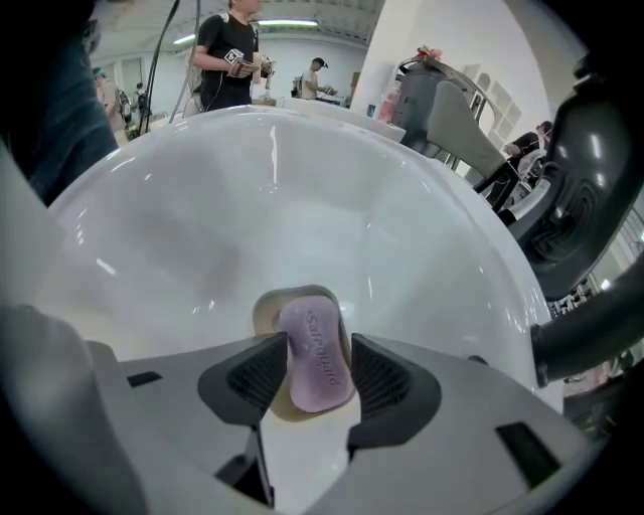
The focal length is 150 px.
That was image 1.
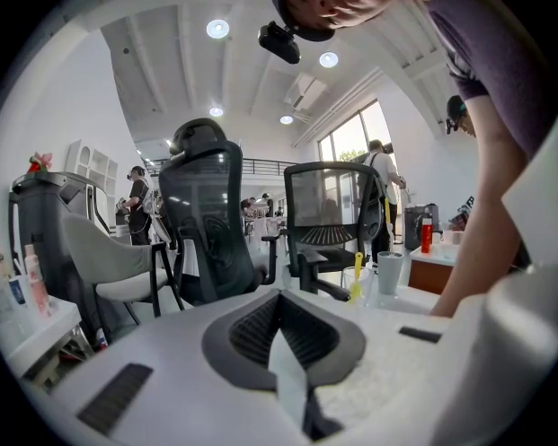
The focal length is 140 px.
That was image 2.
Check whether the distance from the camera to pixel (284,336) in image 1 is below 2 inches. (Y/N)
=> N
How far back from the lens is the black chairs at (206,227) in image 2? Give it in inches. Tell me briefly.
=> 21.6 inches.
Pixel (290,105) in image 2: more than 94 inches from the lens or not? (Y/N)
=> Y
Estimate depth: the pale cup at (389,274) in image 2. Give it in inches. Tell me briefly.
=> It's 12.0 inches away.
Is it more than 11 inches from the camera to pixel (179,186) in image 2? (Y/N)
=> Y
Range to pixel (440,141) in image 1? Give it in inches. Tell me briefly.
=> It's roughly 16.3 inches from the lens.
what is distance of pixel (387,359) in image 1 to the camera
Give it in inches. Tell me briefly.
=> I'd estimate 2.7 inches.
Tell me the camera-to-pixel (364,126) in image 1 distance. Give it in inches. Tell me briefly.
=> Depth: 17.3 inches.
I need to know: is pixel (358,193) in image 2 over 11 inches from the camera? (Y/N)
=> Y
